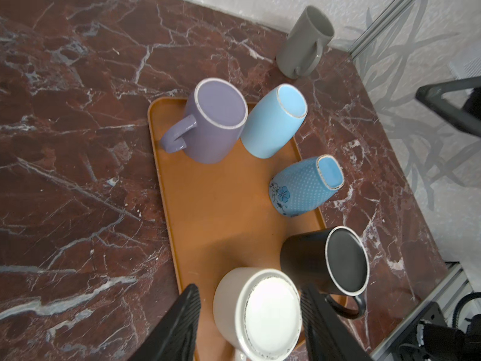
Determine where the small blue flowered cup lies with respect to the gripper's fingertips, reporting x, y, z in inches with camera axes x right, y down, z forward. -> [3.3, -1.9, 7.8]
